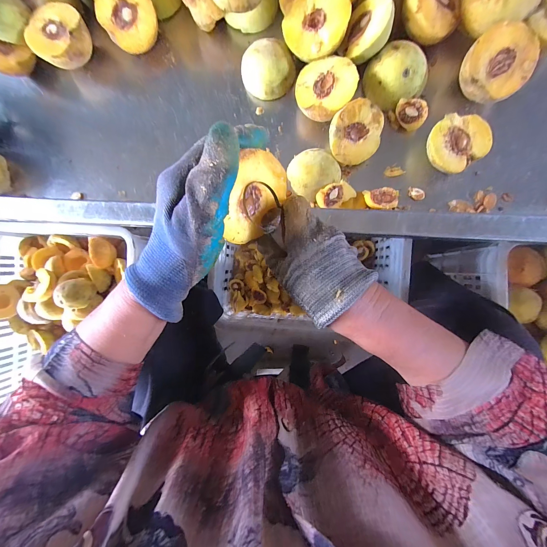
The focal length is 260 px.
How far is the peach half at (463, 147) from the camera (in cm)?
29.6
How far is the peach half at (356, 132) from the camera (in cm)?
30.3
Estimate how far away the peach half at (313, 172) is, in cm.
31.4
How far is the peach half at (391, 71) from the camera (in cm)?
29.7
